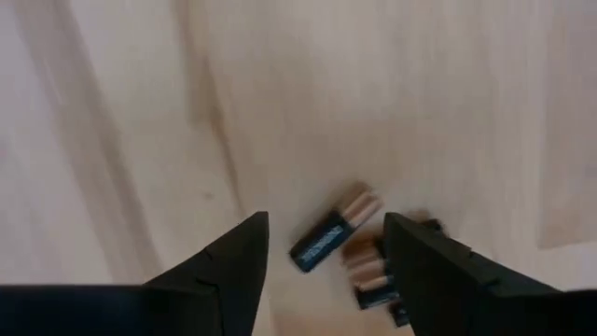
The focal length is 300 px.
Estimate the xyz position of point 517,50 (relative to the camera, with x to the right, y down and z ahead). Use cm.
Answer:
(8.8, -4.8, 12.2)

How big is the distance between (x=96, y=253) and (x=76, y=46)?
9.1 cm

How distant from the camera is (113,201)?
0.135 metres

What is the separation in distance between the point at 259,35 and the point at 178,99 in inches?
1.64

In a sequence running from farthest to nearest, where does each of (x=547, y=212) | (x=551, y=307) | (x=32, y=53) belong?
(x=547, y=212) > (x=32, y=53) > (x=551, y=307)

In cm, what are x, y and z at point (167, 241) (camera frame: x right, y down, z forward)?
(-6.3, 3.3, 14.1)

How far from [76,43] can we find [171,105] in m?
0.041

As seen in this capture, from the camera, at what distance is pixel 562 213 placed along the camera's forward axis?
14.3 cm

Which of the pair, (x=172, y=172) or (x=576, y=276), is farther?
(x=576, y=276)

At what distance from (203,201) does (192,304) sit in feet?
0.305

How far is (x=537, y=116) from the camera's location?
0.426 ft

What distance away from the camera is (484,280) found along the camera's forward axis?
6.1 centimetres

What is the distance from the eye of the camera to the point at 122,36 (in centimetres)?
11.6

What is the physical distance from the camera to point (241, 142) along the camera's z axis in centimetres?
12.9

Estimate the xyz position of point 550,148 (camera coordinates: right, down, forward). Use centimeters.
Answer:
(11.1, -0.9, 13.4)

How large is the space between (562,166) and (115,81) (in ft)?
0.648

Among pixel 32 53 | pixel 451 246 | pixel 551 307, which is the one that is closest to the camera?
pixel 551 307

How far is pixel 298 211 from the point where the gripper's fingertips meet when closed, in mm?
32

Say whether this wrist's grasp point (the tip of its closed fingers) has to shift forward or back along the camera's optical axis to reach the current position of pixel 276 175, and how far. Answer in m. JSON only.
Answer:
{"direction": "forward", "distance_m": 0.024}

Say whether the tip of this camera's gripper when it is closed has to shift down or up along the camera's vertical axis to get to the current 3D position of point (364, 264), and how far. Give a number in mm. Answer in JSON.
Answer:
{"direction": "down", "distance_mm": 24}

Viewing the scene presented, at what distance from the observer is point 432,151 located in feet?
0.436

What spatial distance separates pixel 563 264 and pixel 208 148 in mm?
182

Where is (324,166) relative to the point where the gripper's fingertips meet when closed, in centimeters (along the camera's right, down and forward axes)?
(-0.1, -2.0, 2.4)

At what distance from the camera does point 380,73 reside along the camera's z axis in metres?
0.123

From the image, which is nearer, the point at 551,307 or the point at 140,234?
the point at 551,307

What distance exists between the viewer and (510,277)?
0.062 metres

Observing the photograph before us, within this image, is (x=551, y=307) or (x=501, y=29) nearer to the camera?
(x=551, y=307)
